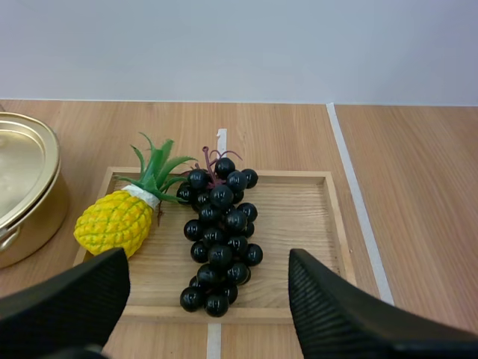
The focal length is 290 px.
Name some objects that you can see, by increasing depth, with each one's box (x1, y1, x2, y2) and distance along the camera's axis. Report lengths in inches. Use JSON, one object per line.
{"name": "gold metal pot", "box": [0, 112, 68, 268], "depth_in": 9.8}
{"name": "yellow toy pineapple", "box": [74, 133, 195, 258], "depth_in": 10.0}
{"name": "black grape bunch", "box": [176, 147, 263, 317], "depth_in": 10.2}
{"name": "wooden tray", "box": [99, 168, 356, 324], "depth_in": 12.8}

